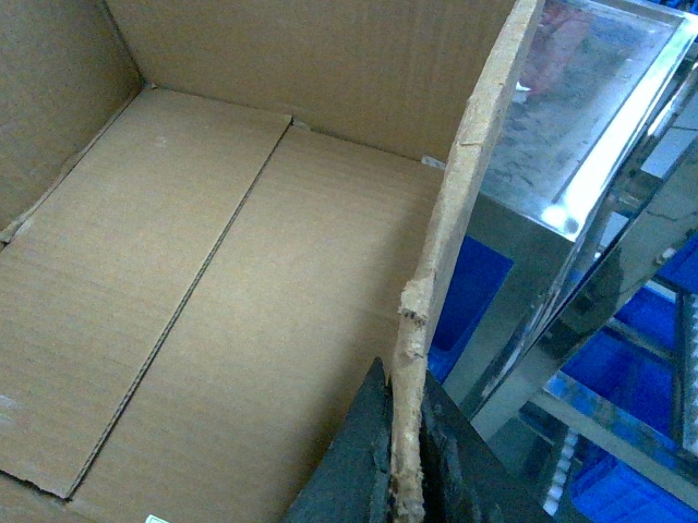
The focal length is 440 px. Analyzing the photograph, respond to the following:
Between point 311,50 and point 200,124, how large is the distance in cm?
12.2

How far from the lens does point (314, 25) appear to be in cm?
26.3

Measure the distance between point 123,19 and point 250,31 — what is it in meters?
0.12

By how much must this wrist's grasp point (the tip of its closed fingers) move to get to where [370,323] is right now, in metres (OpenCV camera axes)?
(-0.001, 0.008, 0.157)

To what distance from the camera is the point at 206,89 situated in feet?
1.13

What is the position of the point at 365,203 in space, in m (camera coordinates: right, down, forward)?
(0.006, -0.047, 0.305)

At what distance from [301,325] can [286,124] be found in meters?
0.17

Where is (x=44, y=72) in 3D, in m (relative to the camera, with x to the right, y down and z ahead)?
(-0.209, -0.132, 0.291)

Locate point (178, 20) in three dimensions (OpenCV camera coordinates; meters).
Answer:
(-0.117, -0.164, 0.285)

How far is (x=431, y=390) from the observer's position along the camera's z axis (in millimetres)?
82

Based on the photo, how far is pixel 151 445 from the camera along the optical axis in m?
0.23

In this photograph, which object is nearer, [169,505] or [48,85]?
[169,505]

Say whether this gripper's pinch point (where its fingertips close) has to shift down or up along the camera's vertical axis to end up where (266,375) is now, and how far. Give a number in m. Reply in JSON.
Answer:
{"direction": "down", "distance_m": 0.038}

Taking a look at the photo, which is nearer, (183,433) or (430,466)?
(430,466)

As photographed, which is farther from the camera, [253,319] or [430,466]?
[253,319]

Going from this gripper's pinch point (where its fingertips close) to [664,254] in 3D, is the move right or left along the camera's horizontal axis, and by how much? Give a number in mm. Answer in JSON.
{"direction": "right", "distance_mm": 232}

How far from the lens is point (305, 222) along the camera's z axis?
0.995 feet

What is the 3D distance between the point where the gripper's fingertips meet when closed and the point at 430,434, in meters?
0.03

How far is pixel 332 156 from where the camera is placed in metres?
0.33

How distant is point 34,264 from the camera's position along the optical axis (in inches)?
11.22

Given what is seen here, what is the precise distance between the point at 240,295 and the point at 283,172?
102 millimetres

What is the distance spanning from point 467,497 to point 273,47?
291 mm

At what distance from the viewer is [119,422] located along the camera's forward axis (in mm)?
237

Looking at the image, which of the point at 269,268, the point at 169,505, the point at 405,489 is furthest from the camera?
the point at 269,268

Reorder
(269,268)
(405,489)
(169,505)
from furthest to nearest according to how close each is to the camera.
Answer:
(269,268) > (169,505) > (405,489)

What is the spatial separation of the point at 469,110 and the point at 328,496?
0.09m

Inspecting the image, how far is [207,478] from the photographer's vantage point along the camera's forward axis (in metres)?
0.22
